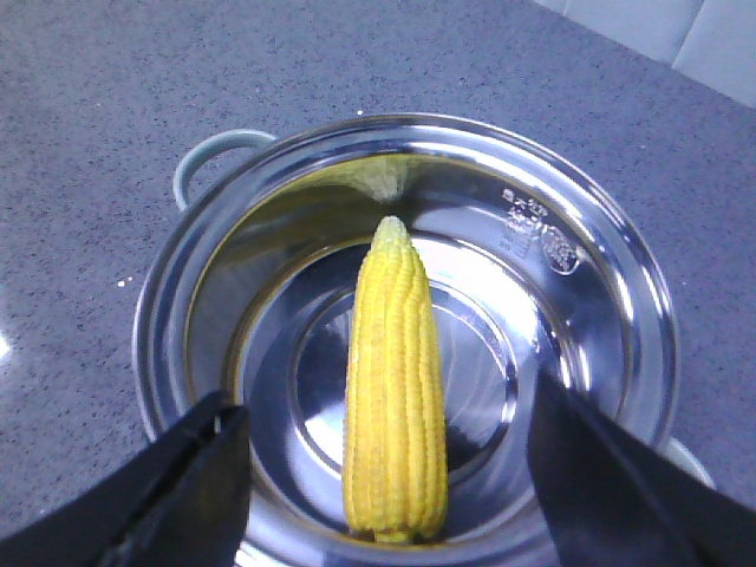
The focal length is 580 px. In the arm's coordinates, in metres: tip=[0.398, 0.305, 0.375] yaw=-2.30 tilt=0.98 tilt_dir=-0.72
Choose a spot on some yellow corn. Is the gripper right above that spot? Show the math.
Yellow corn: pixel (395, 445)
Going straight down, the gripper lands at: (395, 555)
Offset right in the image: about 0.001 m
Offset up in the image: about 0.049 m
Image right, in the arm's axes = (cos(yaw), sin(yaw)) = (cos(-2.30), sin(-2.30)) = (-0.666, -0.746)
Image up, in the arm's axes = (-sin(yaw), cos(yaw)) = (0.746, -0.666)
Move = offset right * image right + offset up * image up = 0.001 * (-0.666, -0.746) + 0.049 * (0.746, -0.666) = (0.036, -0.033) m
Goal = tip + move = (0.398, 0.305) + (0.036, -0.033) = (0.434, 0.272) m
Length of the move = sqrt(0.036^2 + (-0.033)^2) = 0.049 m
Lined up (within 0.02 m)? 0.049 >= 0.02, so no
